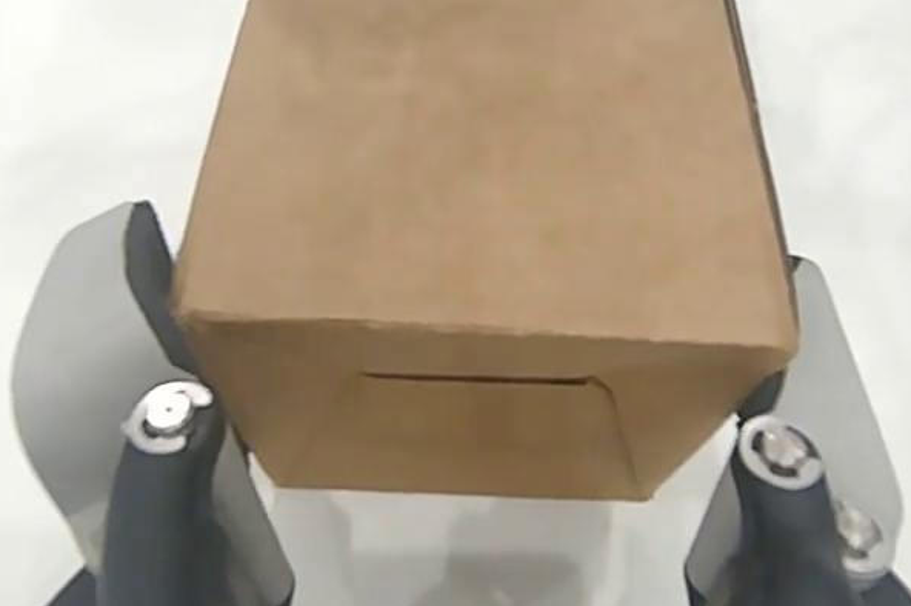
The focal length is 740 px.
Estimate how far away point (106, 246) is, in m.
0.10
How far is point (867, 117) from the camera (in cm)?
22.7
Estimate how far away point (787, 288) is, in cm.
9.1
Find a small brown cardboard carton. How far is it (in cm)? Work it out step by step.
Location: (482, 156)
Opposite edges: (199, 176), (776, 203)
Span in pixels = √((776 - 199)² + (203 - 176)²) = 578 px
True span ≈ 7.5 cm
Distance = focal length × true span / span in pixels = 740 × 7.5 / 578 = 9.6 cm
